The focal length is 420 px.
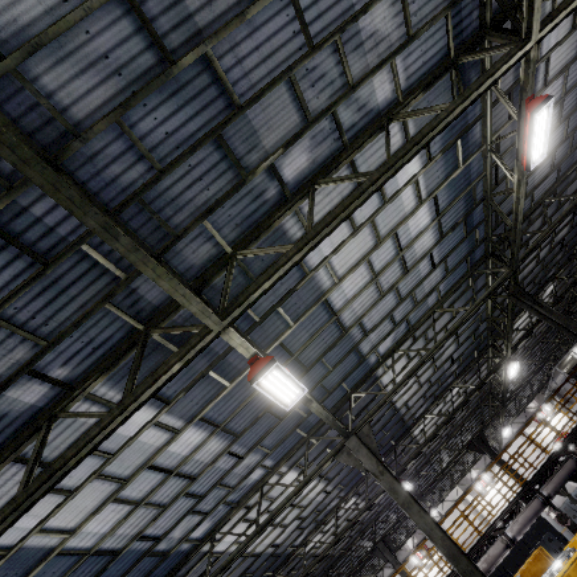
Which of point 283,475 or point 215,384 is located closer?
point 215,384

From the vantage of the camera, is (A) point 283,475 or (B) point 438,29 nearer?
(B) point 438,29

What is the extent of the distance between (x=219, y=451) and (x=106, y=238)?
24.6ft

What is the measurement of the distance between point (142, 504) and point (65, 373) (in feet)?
15.3

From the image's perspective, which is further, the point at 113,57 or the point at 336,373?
the point at 336,373

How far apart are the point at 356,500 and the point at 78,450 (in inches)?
675

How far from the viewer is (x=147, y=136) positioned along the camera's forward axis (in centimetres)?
574

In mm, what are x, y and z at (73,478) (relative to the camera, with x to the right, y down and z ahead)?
(-3945, 3550, 8363)

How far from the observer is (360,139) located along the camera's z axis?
7.72 m

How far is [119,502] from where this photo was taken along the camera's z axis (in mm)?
9449

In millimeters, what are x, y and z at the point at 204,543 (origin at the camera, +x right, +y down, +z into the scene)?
(-2379, 7460, 12673)

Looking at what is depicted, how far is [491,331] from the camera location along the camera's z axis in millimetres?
18484

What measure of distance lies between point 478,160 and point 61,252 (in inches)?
378

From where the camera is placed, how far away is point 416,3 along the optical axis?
6907 mm

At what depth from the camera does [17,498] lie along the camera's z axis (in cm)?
646

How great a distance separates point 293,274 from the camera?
8.81 metres

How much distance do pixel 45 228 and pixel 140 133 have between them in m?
1.69

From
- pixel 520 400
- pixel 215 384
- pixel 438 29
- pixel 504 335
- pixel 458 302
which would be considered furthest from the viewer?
pixel 520 400

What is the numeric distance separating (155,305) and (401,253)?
6237 mm

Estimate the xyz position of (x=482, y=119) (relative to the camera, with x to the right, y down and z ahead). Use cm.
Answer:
(466, -402, 968)

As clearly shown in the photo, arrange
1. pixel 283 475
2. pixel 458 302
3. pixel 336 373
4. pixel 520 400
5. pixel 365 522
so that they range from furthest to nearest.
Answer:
1. pixel 520 400
2. pixel 365 522
3. pixel 458 302
4. pixel 283 475
5. pixel 336 373

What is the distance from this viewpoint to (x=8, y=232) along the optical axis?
5.47m

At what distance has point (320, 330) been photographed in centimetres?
1042
